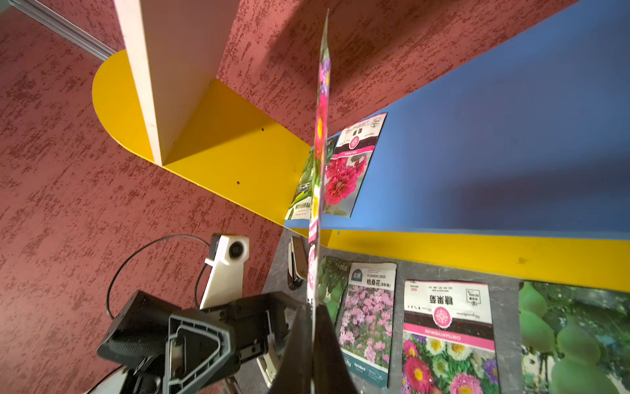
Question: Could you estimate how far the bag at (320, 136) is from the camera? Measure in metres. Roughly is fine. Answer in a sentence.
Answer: The bag at (320, 136) lies at roughly 0.11 metres from the camera.

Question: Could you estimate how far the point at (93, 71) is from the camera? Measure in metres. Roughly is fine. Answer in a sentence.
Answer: The point at (93, 71) lies at roughly 0.66 metres from the camera.

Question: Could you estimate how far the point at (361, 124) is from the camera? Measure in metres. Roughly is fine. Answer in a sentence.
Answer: The point at (361, 124) lies at roughly 0.39 metres from the camera.

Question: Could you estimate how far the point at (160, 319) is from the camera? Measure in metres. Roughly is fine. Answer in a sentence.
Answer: The point at (160, 319) lies at roughly 0.27 metres from the camera.

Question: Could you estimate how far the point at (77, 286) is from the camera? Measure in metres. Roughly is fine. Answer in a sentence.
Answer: The point at (77, 286) lies at roughly 0.57 metres from the camera.

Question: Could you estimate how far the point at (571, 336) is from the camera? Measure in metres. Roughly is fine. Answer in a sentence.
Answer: The point at (571, 336) lies at roughly 0.21 metres from the camera.

